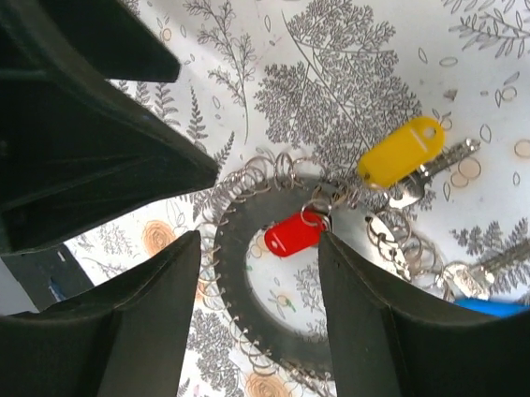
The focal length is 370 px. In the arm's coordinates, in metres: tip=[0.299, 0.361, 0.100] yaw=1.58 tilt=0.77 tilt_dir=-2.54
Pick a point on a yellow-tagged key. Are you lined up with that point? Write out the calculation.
Yellow-tagged key: pixel (412, 145)
Spot straight below the gripper: (324, 194)
Error right in the image ~ 0.046 m
Error up in the image ~ 0.033 m
Image right, in the arm's axes = (cos(yaw), sin(yaw)) = (cos(1.58), sin(1.58)) = (-0.009, 1.000)
Image up, in the arm's axes = (-sin(yaw), cos(yaw)) = (-1.000, -0.009)
Move = error right * image right + error up * image up = 0.046 * (-0.009, 1.000) + 0.033 * (-1.000, -0.009) = (-0.033, 0.046) m
New position = tip + move = (0.299, 0.361) + (-0.033, 0.046) = (0.266, 0.407) m
Length of the move = sqrt((-0.033)**2 + 0.046**2) = 0.057 m
Lined up (within 0.02 m)? 0.057 >= 0.02, so no
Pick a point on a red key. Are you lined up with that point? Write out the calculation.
Red key: pixel (291, 236)
Spot straight below the gripper: (324, 194)
Error right in the image ~ -0.019 m
Error up in the image ~ -0.029 m
Image right, in the arm's axes = (cos(yaw), sin(yaw)) = (cos(1.58), sin(1.58)) = (-0.009, 1.000)
Image up, in the arm's axes = (-sin(yaw), cos(yaw)) = (-1.000, -0.009)
Move = error right * image right + error up * image up = -0.019 * (-0.009, 1.000) + (-0.029) * (-1.000, -0.009) = (0.029, -0.019) m
New position = tip + move = (0.299, 0.361) + (0.029, -0.019) = (0.328, 0.342) m
Length of the move = sqrt(0.029**2 + (-0.019)**2) = 0.035 m
Lined up (within 0.02 m)? 0.035 >= 0.02, so no
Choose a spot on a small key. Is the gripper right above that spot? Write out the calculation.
Small key: pixel (412, 186)
Spot straight below the gripper: (324, 194)
Error right in the image ~ 0.048 m
Error up in the image ~ 0.010 m
Image right, in the arm's axes = (cos(yaw), sin(yaw)) = (cos(1.58), sin(1.58)) = (-0.009, 1.000)
Image up, in the arm's axes = (-sin(yaw), cos(yaw)) = (-1.000, -0.009)
Move = error right * image right + error up * image up = 0.048 * (-0.009, 1.000) + 0.010 * (-1.000, -0.009) = (-0.010, 0.048) m
New position = tip + move = (0.299, 0.361) + (-0.010, 0.048) = (0.289, 0.409) m
Length of the move = sqrt((-0.010)**2 + 0.048**2) = 0.049 m
Lined up (within 0.02 m)? 0.049 >= 0.02, so no
